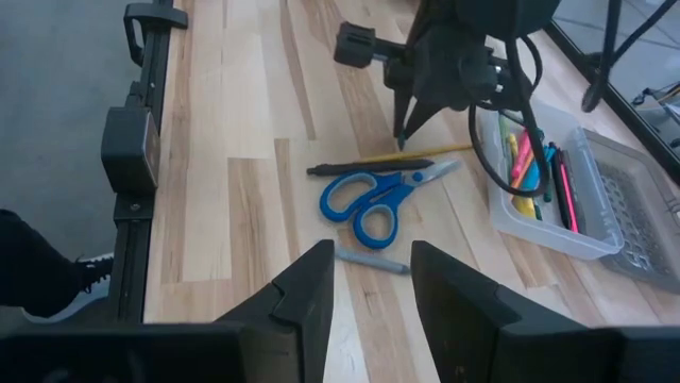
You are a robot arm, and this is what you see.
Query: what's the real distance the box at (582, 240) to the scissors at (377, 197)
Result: My estimate is 206 mm.
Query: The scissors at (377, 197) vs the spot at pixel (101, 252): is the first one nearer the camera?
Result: yes
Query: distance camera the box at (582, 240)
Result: I'd say 334 mm.
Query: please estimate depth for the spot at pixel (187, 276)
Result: Roughly 239 mm.
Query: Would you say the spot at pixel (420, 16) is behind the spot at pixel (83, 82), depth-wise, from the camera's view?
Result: no
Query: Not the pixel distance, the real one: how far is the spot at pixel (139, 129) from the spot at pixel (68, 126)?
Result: Looks like 1294 mm.
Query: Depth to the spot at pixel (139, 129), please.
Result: It's 230 mm away.
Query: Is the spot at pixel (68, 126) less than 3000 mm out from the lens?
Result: yes
